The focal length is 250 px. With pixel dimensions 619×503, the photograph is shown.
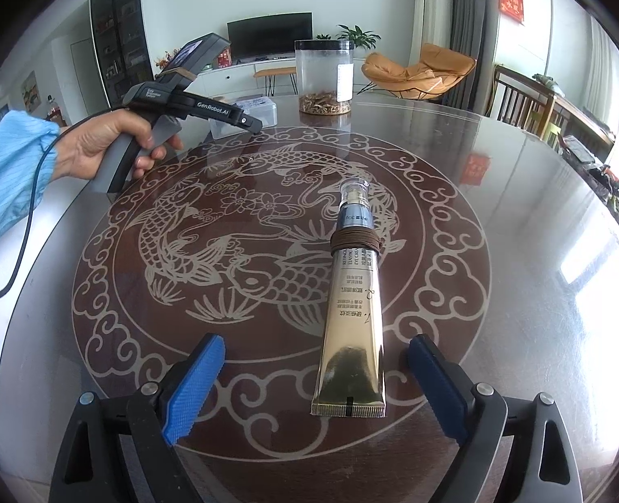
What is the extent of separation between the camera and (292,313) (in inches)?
5.04

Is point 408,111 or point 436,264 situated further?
point 408,111

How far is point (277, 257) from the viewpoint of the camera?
15.3 centimetres

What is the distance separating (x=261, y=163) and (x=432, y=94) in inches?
73.60

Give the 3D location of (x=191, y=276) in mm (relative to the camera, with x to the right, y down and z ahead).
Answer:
(-75, 15, 146)

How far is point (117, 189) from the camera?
0.735ft

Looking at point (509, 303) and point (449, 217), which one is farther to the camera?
point (449, 217)

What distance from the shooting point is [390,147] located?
0.823 feet

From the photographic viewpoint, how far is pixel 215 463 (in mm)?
76

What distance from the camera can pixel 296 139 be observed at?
268 mm

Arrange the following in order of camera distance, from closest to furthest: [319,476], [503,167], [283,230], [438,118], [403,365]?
1. [319,476]
2. [403,365]
3. [283,230]
4. [503,167]
5. [438,118]

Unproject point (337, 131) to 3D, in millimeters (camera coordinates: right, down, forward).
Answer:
(33, -146, 279)

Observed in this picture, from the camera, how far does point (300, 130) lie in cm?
28.6

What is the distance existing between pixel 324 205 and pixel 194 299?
11.2cm

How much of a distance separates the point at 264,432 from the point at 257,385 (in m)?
0.024

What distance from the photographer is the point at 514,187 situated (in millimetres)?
211

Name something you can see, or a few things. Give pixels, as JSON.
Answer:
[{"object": "glossy table", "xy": [532, 216]}]

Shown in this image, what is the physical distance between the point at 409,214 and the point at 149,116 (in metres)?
0.277
